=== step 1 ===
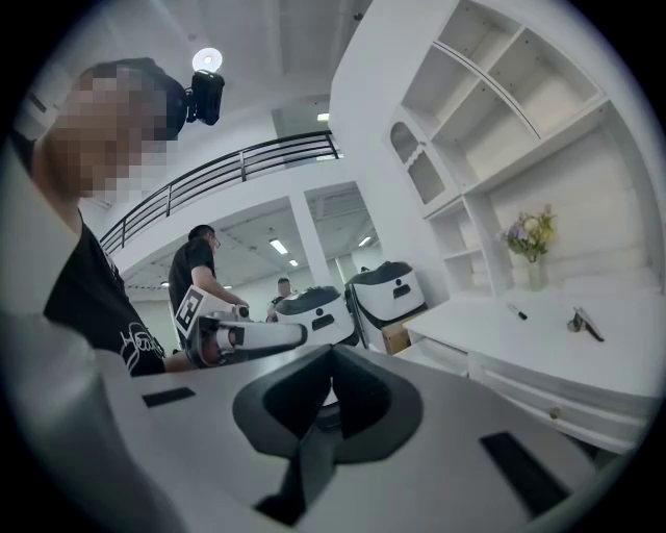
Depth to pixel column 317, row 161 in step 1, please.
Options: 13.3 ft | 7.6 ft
7.6 ft

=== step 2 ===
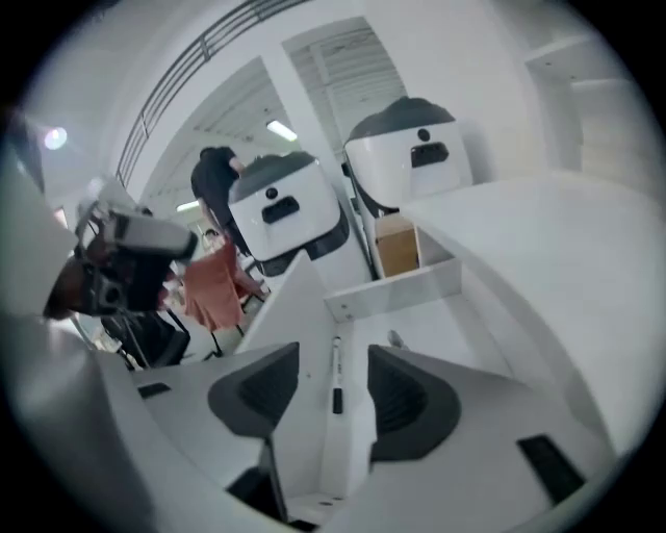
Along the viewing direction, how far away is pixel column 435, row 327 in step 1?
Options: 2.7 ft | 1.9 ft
1.9 ft

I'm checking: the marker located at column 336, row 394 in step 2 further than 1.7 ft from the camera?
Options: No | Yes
No

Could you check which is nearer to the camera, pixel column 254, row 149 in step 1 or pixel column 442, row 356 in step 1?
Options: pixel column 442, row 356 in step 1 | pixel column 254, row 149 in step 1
pixel column 442, row 356 in step 1

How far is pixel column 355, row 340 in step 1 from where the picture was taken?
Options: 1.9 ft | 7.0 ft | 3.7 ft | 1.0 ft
3.7 ft

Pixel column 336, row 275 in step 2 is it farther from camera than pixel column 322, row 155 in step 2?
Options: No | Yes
No

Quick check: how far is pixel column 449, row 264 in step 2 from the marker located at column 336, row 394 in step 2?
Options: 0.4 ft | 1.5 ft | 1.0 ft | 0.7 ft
1.0 ft

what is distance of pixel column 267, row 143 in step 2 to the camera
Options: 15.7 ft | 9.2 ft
9.2 ft

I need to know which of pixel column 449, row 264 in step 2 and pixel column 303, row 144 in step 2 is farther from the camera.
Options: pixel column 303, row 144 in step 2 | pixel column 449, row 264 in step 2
pixel column 303, row 144 in step 2

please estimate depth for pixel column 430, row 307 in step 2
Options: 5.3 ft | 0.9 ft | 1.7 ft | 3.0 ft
0.9 ft

